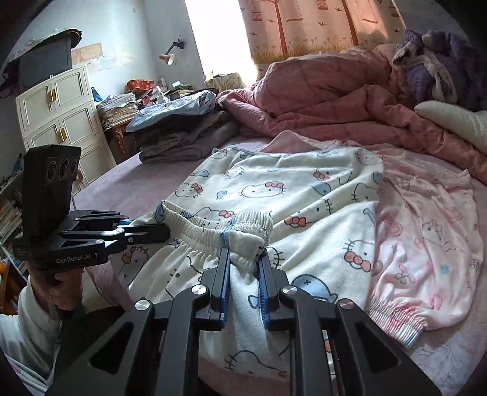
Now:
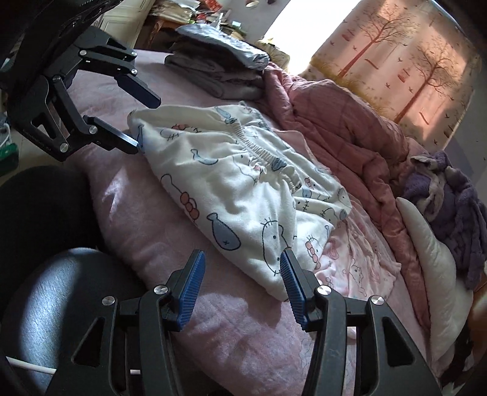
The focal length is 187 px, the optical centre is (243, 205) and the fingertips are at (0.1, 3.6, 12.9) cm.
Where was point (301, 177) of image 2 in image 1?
[308, 177]
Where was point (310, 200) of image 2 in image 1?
[330, 195]
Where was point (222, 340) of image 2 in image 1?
out of view
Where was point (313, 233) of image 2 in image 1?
[349, 235]
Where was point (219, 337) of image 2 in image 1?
out of view
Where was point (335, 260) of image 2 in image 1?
[401, 235]
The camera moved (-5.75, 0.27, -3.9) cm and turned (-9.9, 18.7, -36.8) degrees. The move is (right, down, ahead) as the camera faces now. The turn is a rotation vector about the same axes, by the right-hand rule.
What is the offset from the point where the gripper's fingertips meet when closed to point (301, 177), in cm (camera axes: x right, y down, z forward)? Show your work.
Match in image 1: (308, 177)
Lens distortion: small
Corrected for the turn = (308, 177) rotated by (9.9, -18.7, 36.8) degrees = (262, 173)
Disparity in x = 262 - 301 = -39 px
Pixels from centre = 262 - 243 = 19 px
Depth = (focal length · move right - pixels from centre · move ahead) / disparity = (187 · (-5.75) - 19 · (-3.9)) / (-39) = (-1075.25 - (-74.1)) / (-39) = -1001.15 / (-39) = 25.7 cm
Right of the camera ≈ 8.2 cm
Down from the camera ≈ -4.1 cm
Offset = (right, down, depth) - fingertips = (8.2, -4.1, 25.7) - (0.1, 3.6, 12.9) = (8.1, -7.7, 12.8) cm
If I closed now, would that point be between the fingertips? no
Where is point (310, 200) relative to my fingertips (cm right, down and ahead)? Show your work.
Match in image 1: (330, 195)
Lens distortion: small
Corrected for the turn = (330, 195) rotated by (9.9, -18.7, 36.8) degrees = (267, 198)
Disparity in x = 267 - 310 = -43 px
Pixels from centre = 267 - 243 = 24 px
Depth = (focal length · move right - pixels from centre · move ahead) / disparity = (187 · (-5.75) - 24 · (-3.9)) / (-43) = (-1075.25 - (-93.6)) / (-43) = -981.65 / (-43) = 22.8 cm
Right of the camera ≈ 8.6 cm
Down from the camera ≈ -0.6 cm
Offset = (right, down, depth) - fingertips = (8.6, -0.6, 22.8) - (0.1, 3.6, 12.9) = (8.5, -4.2, 9.9) cm
If I closed now, would that point be between the fingertips? no
